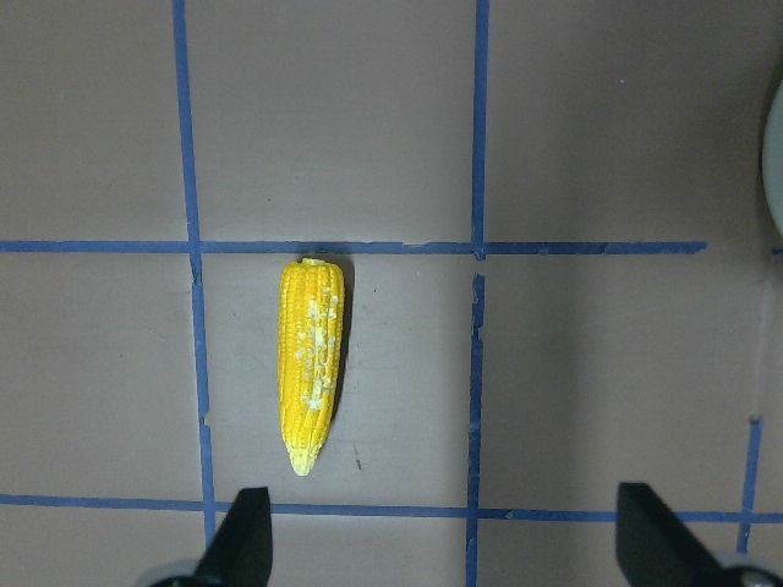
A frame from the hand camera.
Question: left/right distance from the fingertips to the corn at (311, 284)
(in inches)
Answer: left 3.1 inches

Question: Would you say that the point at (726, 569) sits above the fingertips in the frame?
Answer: no

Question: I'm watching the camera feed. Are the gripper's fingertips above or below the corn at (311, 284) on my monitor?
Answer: below

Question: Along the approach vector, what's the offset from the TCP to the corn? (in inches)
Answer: 11.2 inches

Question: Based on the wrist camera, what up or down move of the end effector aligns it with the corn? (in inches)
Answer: up 1.4 inches

